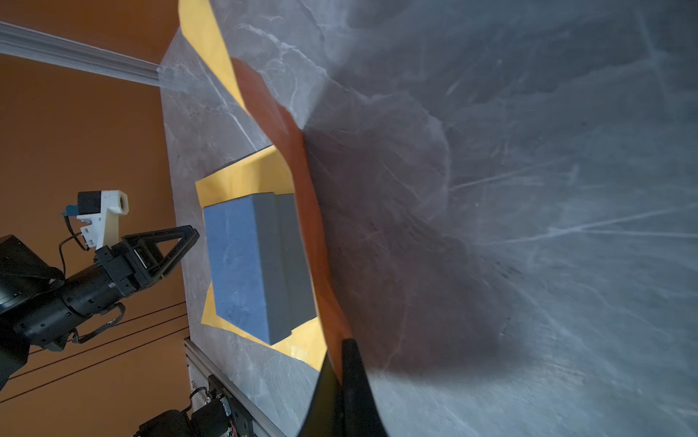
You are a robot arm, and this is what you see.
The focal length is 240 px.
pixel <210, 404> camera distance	50 centimetres
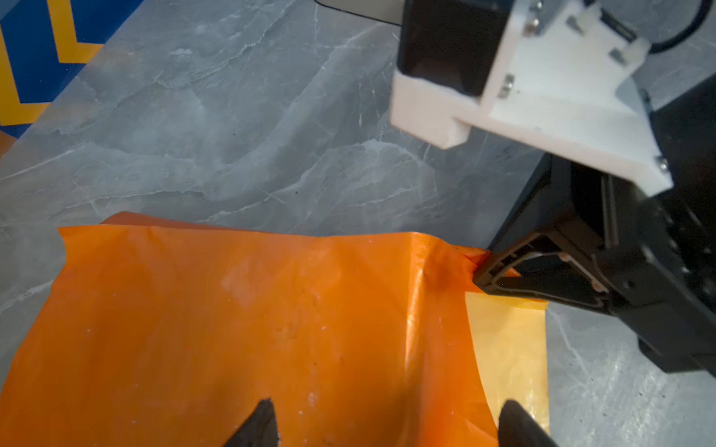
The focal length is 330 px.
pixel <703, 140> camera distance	9 centimetres
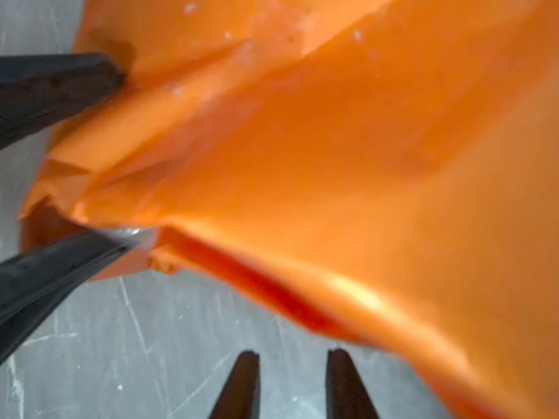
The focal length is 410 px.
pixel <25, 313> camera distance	11 centimetres
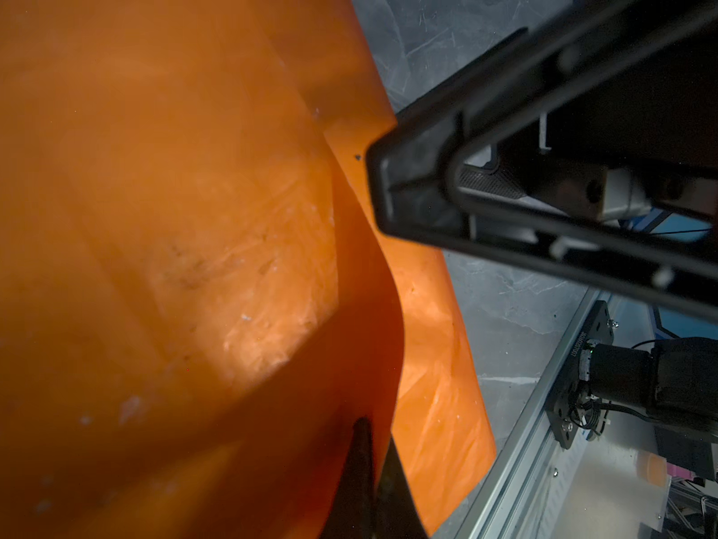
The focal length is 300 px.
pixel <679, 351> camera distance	29 centimetres
